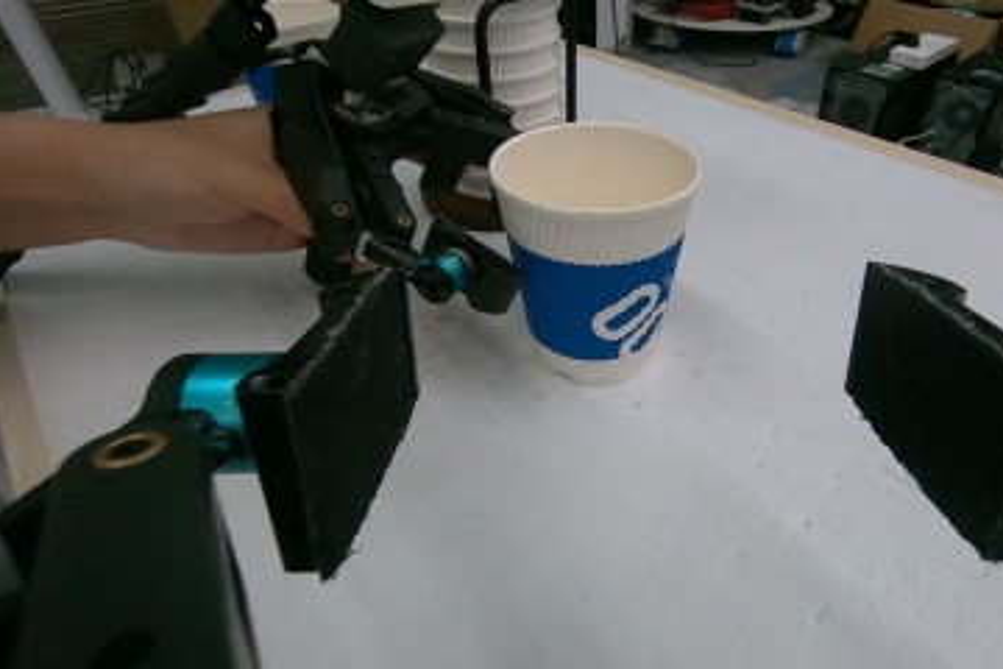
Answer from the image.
The true width of the cup is 6.5 cm.
The estimate for the length of the cup is 10.8 cm.
